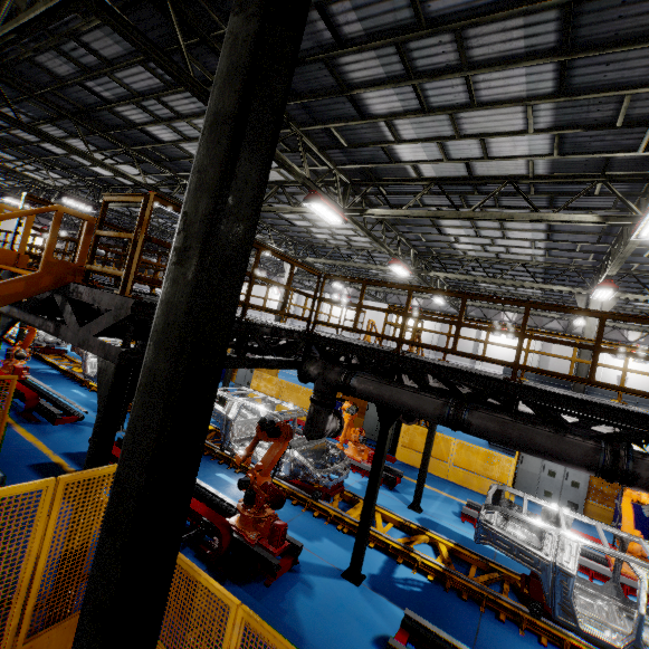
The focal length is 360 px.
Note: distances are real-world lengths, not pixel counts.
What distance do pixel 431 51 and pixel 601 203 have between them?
6.65 meters

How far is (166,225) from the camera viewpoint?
86.1 ft

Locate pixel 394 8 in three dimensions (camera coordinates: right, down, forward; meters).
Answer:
(1.04, -4.66, 5.09)

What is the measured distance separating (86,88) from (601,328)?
12884 mm

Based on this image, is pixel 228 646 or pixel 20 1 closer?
pixel 228 646

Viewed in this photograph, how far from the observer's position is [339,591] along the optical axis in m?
6.30

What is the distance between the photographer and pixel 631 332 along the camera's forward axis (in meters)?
24.8

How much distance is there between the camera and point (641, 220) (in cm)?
656

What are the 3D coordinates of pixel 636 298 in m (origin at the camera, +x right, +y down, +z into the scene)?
(11.77, -0.98, 13.09)

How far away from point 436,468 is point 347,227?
1082 centimetres

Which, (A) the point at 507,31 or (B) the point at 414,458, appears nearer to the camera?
(A) the point at 507,31

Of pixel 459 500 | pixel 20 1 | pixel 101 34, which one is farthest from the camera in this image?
pixel 459 500

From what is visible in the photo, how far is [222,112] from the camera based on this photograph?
265 centimetres

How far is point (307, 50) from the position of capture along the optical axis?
20.8 ft

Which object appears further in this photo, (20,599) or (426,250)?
(426,250)

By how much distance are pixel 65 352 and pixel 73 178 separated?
30.0ft

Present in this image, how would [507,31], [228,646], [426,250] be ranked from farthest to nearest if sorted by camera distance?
[426,250], [507,31], [228,646]

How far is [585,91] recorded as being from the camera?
5705 mm

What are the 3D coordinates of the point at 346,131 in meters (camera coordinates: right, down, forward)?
(0.56, -4.74, 8.60)

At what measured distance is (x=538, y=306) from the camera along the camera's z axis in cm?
561

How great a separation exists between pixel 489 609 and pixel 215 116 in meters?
8.78

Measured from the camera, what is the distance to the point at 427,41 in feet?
18.1

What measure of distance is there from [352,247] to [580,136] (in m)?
13.4
